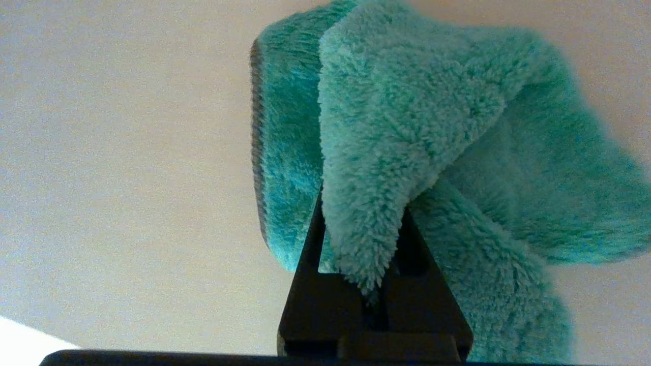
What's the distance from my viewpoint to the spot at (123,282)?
~0.186 m

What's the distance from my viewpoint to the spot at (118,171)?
~0.184 m

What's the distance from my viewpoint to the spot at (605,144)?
~0.129 m

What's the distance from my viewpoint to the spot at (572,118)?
~0.130 m

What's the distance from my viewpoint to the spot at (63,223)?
~0.195 m

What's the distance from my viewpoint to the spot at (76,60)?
~0.191 m

